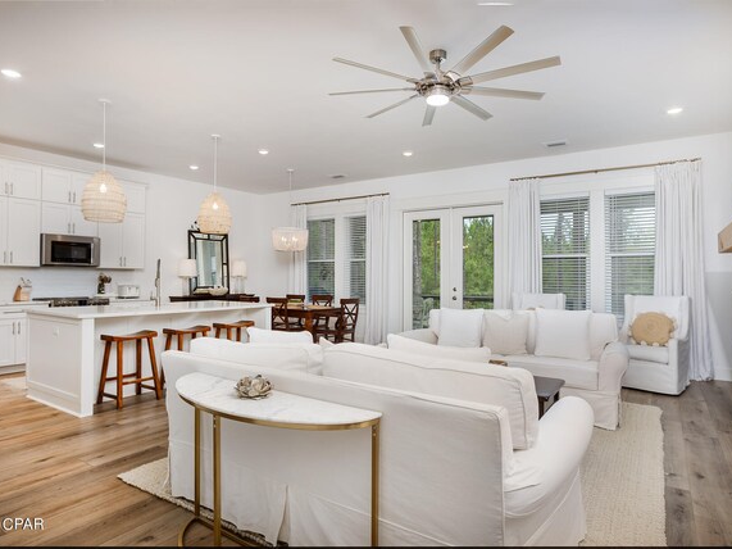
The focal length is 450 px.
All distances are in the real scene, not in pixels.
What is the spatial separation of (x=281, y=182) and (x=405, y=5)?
211 inches

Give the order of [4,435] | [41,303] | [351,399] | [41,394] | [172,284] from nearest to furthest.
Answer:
[351,399] → [4,435] → [41,394] → [41,303] → [172,284]

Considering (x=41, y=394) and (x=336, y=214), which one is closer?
(x=41, y=394)

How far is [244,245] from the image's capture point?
8674 mm

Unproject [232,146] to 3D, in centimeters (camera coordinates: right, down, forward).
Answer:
(-166, -159, 563)

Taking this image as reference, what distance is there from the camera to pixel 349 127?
4.92m

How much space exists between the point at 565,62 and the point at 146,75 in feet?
10.7

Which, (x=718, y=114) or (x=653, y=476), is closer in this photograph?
(x=653, y=476)

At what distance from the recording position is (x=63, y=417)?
12.2ft

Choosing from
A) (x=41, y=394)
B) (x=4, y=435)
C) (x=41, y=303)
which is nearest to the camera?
(x=4, y=435)

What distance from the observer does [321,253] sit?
829cm

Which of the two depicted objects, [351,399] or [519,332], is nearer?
[351,399]

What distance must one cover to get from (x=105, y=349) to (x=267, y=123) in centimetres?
272

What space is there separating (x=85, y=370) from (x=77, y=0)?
2769 millimetres

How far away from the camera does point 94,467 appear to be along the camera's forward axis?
9.02 feet

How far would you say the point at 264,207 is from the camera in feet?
29.2

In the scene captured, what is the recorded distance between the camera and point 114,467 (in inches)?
108

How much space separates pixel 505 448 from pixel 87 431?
3.23 metres

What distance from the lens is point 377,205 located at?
749 cm

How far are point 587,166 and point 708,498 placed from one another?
14.5ft

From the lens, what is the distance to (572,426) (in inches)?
75.7

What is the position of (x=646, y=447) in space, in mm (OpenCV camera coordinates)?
(1945, 1195, 3172)

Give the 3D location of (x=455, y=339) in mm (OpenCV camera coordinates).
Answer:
(933, 674, 4739)
